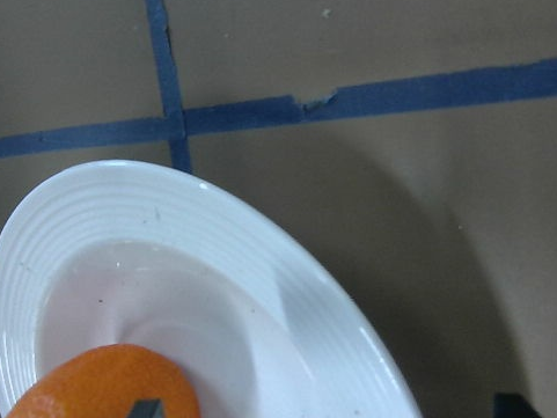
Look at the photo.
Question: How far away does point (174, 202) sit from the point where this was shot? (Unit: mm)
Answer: 175

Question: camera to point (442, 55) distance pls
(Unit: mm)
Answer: 152

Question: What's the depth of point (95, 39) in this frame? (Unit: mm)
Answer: 224

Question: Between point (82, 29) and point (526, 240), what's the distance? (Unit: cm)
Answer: 18.9

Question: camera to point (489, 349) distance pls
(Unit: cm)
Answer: 16.4

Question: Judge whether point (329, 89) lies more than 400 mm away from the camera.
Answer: No

